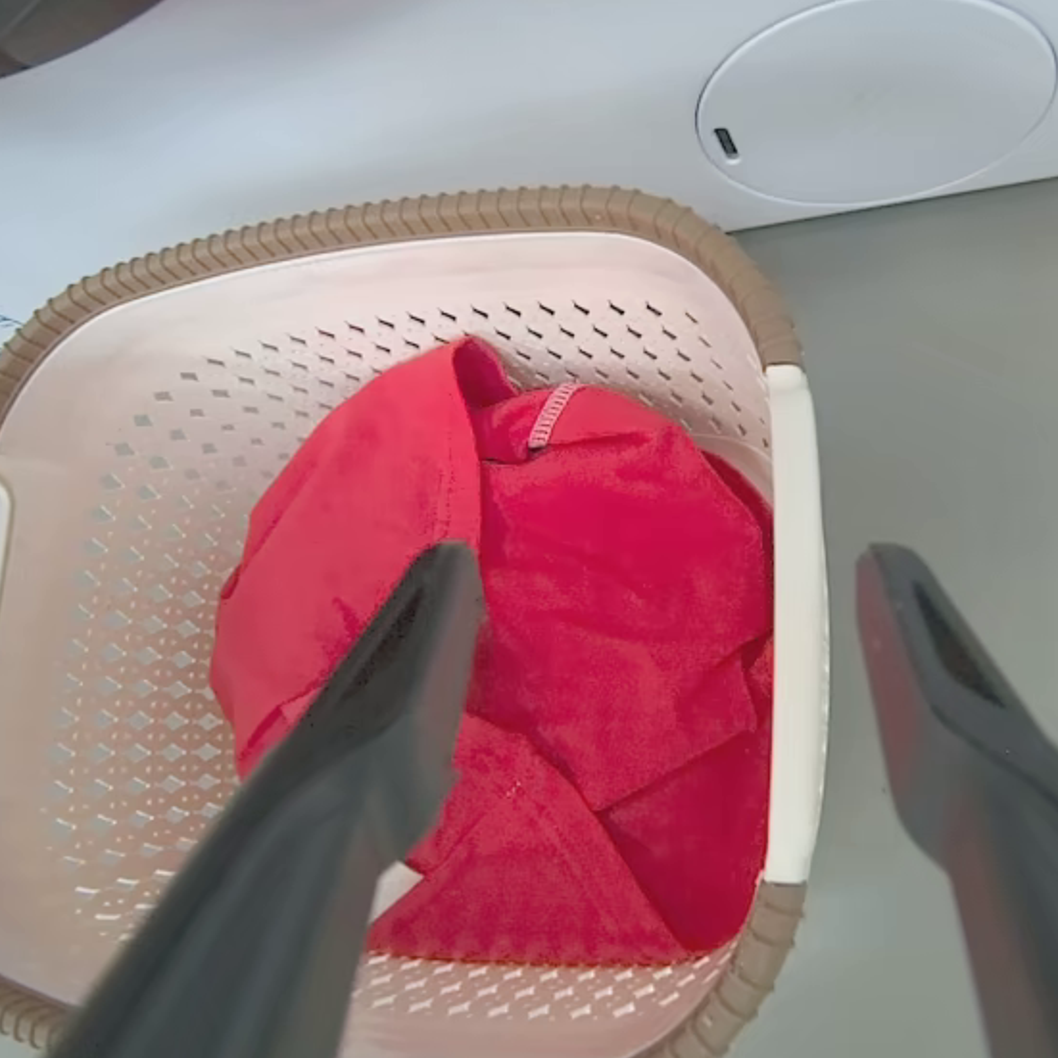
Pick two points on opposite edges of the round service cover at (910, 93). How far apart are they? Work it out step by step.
Actual span ≈ 10.0 cm
Endpoints: (695, 126), (1056, 71)
Apparent span = sqrt((1056 - 695)^2 + (126 - 71)^2) = 365 px
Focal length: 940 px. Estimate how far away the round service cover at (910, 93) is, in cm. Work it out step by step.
Depth = focal length * actual span / apparent span = 940 * 10.0 / 365 = 25.8 cm
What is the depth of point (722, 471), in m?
0.314
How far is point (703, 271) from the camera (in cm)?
24.1
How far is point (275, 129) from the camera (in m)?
0.269
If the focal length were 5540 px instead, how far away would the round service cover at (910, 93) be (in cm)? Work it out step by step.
Depth = focal length * actual span / apparent span = 5540 * 10.0 / 365 = 151.8 cm
